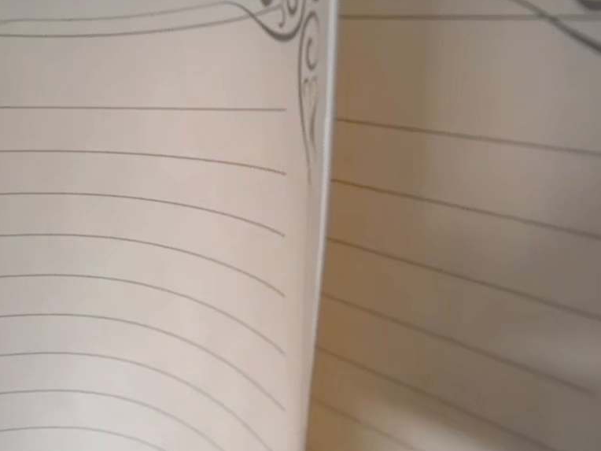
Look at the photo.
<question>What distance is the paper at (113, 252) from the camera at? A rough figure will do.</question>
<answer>approx. 15 centimeters</answer>
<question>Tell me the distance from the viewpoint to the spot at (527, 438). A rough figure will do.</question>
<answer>approx. 10 centimeters</answer>
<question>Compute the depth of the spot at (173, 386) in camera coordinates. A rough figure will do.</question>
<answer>approx. 15 centimeters</answer>
